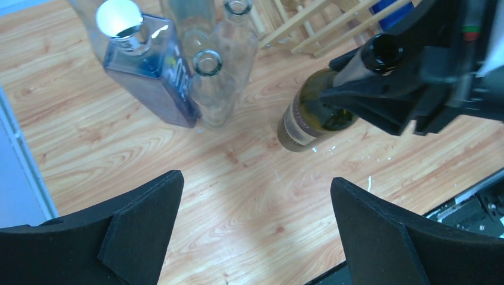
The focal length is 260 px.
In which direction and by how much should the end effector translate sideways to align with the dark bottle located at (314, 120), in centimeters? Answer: Estimate: 6.2 centimeters right.
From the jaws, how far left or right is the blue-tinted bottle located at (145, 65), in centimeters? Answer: It's 10.0 centimeters left.
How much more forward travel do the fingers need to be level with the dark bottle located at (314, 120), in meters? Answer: That'd be 0.122 meters.
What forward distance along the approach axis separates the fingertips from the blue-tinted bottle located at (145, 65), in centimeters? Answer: Something like 11.7 centimeters.
